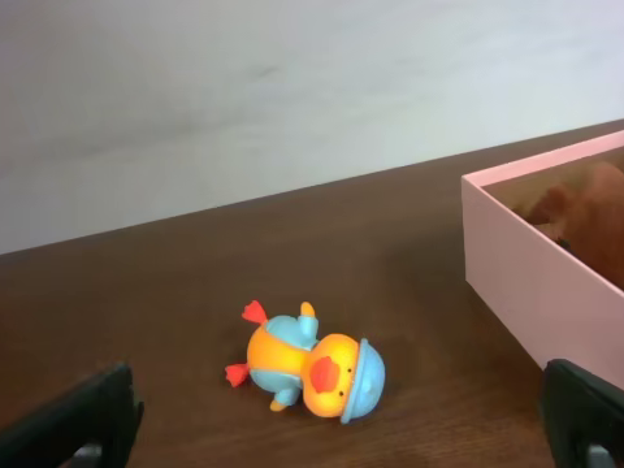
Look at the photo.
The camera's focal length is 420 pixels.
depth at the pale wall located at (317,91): 56.6 centimetres
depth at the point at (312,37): 53.3 centimetres
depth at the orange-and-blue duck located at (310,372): 27.3 centimetres
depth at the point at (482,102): 57.7 centimetres
